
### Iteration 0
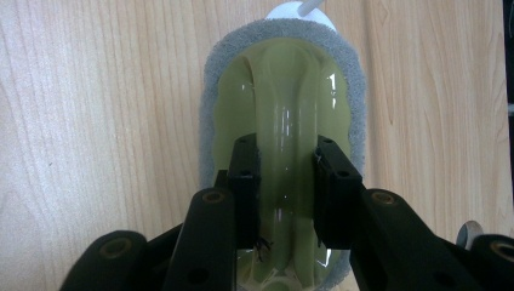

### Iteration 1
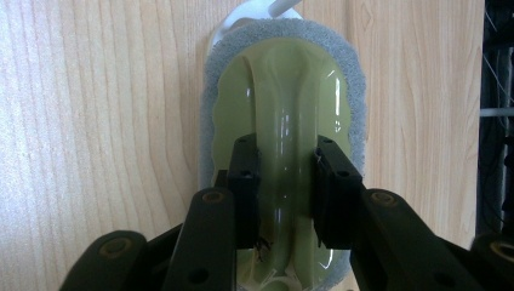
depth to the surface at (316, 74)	9.5 cm
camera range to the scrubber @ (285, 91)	9.1 cm
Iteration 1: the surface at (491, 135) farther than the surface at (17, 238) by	158.9 cm
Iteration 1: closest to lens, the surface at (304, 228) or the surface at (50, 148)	the surface at (304, 228)
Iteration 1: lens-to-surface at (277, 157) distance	8.9 cm
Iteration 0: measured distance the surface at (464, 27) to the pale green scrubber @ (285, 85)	31.1 cm
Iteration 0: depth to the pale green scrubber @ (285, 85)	9.2 cm
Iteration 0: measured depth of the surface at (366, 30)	23.4 cm
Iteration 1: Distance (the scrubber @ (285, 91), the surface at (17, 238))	14.4 cm
